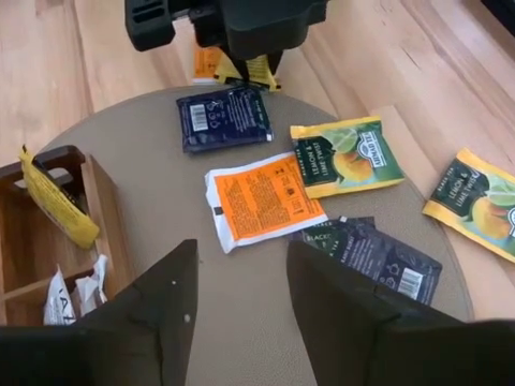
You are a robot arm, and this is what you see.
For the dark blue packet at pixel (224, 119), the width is 0.073 meters.
